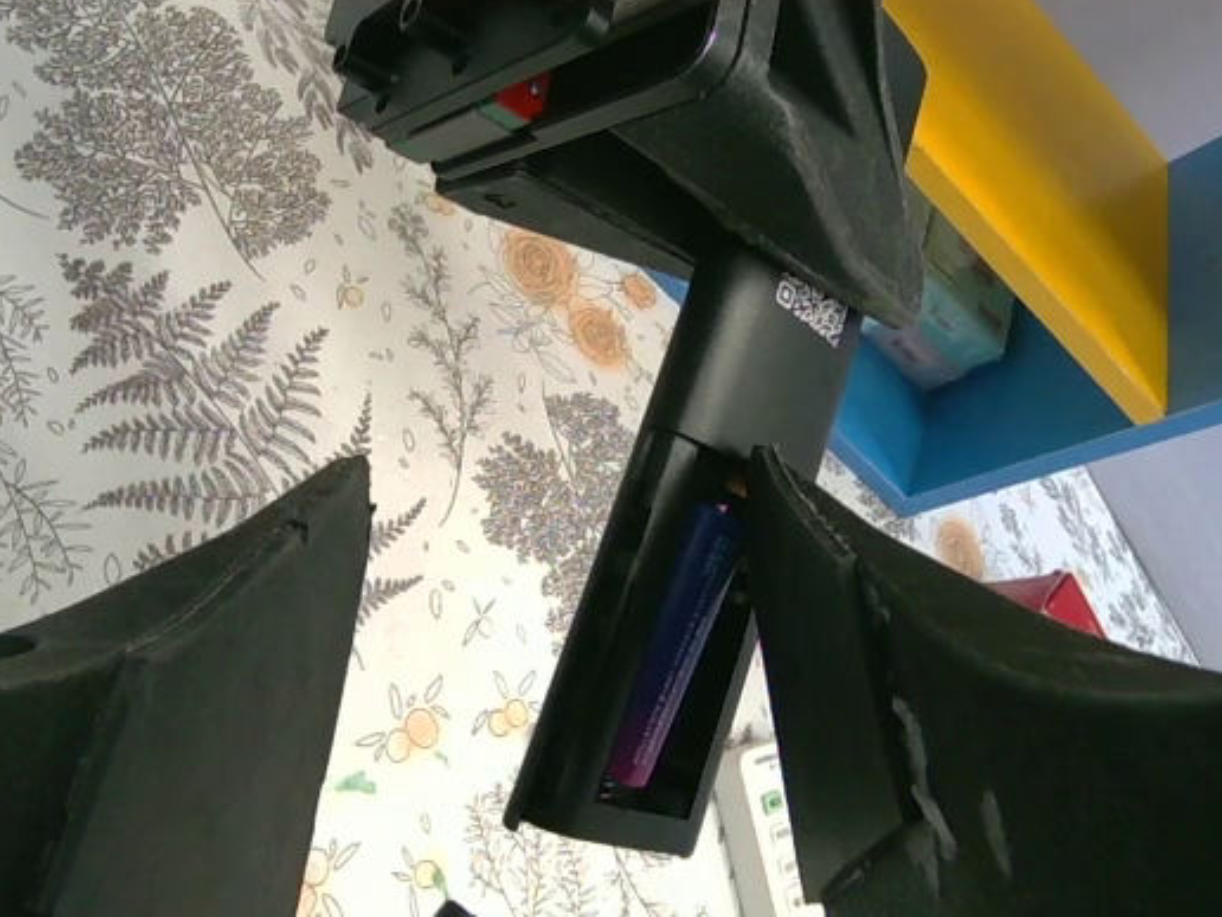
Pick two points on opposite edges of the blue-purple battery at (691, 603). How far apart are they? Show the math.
Physical span ≈ 4.3 cm
Edge pixels: (629, 785), (726, 505)
Apparent span = √((726 - 629)² + (785 - 505)²) = 296 px
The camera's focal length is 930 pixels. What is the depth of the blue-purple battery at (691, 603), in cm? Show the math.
Distance from the camera = focal length · physical span / apparent span = 930 · 4.3 / 296 = 13.5 cm
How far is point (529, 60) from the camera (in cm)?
10.8
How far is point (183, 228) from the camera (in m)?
0.325
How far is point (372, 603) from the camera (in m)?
0.312
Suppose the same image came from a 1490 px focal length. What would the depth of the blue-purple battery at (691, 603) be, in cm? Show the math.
Distance from the camera = focal length · physical span / apparent span = 1490 · 4.3 / 296 = 21.6 cm
